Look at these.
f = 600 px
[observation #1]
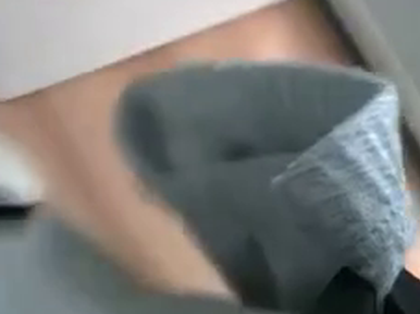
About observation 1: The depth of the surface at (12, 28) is 0.34 m.
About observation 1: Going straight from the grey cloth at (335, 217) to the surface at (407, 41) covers 1.79 m.
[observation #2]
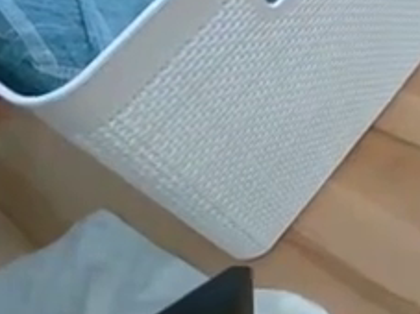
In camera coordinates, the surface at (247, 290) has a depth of 0.10 m.
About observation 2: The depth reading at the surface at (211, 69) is 0.28 m.
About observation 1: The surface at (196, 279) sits 0.43 m from the camera.
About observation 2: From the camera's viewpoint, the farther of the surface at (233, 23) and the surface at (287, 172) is the surface at (287, 172).
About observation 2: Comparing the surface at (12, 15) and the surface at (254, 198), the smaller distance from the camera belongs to the surface at (12, 15).
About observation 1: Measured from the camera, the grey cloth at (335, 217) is 0.10 m away.
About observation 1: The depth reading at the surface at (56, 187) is 0.43 m.
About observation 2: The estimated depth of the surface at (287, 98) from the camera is 0.33 m.
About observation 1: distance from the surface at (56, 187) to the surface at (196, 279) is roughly 0.11 m
